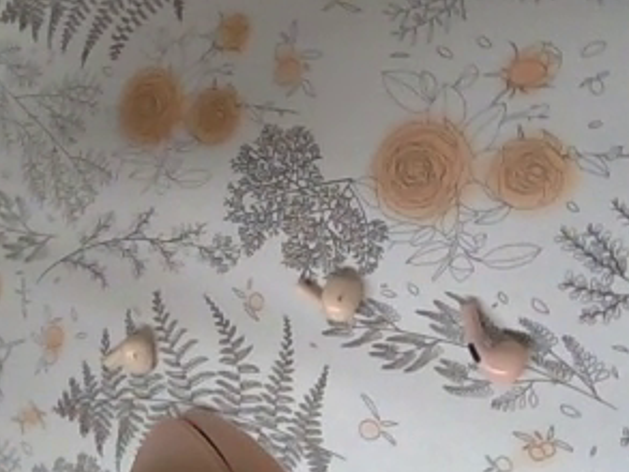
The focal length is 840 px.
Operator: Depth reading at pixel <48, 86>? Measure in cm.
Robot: 44.9cm
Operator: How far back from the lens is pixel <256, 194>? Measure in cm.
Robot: 37.5cm
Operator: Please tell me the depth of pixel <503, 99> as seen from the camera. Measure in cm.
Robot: 32.6cm
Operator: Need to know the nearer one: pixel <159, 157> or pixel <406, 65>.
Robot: Pixel <406, 65>
